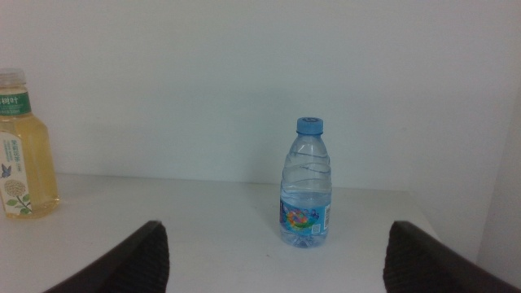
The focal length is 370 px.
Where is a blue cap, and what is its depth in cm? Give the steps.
Pixel: (310, 124)
Opposite edges: (297, 126), (322, 126)
Size in the image = 322 - 297 = 25 px
Physical size: about 3.0 cm
Depth = focal length * physical size / size in the image = 370 * 3.0 / 25 = 44.4 cm
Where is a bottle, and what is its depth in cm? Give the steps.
Pixel: (306, 173)
Opposite edges: (304, 247), (308, 117)
Size in the image = sqrt((308 - 304)^2 + (247 - 117)^2) = 130 px
Physical size: about 16.9 cm
Depth = focal length * physical size / size in the image = 370 * 16.9 / 130 = 48.1 cm
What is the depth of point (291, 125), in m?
0.641
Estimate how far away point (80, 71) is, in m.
0.641
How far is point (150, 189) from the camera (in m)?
0.643
